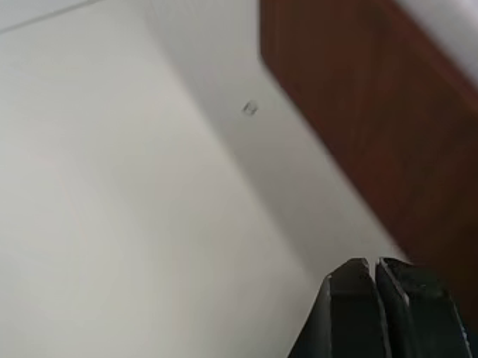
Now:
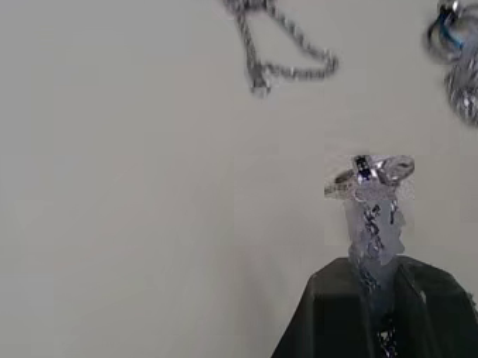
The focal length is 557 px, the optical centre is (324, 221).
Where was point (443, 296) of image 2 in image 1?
on the gripper
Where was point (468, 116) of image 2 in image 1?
out of view
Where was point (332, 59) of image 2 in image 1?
out of view
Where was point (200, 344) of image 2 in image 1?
out of view
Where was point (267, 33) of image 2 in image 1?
out of view
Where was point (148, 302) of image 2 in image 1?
out of view
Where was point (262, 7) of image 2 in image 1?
out of view
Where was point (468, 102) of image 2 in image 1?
out of view
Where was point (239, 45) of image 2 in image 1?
out of view
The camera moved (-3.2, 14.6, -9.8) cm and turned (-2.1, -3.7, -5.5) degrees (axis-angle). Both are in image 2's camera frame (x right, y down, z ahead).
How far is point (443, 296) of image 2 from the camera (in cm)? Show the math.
Same point in image 1: it moves with the camera, so can't triangulate
Depth: about 7.8 cm
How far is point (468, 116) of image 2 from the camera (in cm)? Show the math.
Same point in image 1: out of view, so can't triangulate
Depth: about 17.7 cm
